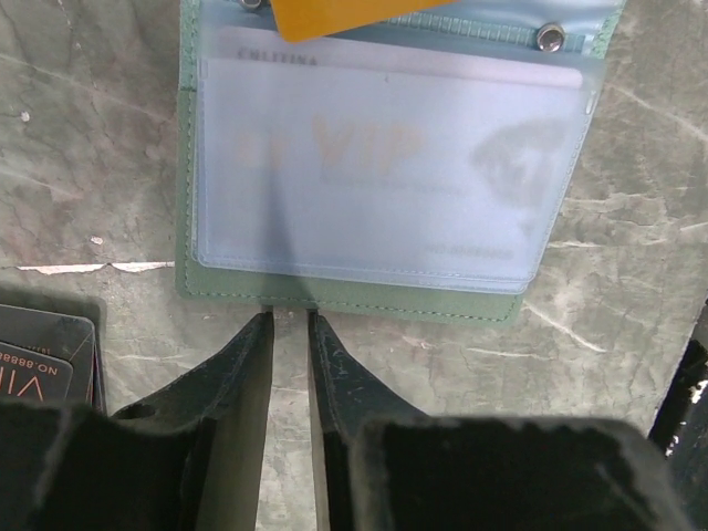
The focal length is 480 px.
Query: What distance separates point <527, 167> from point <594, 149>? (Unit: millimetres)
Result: 30 millimetres.
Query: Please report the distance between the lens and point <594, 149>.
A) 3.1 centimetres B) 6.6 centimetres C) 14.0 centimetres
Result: C
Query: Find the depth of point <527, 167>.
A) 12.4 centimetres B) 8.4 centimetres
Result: A
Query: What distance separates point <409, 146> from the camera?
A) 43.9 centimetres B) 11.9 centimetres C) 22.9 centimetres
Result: B
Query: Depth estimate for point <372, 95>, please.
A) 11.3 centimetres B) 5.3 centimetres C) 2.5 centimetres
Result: A
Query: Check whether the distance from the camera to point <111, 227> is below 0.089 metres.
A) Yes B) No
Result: B
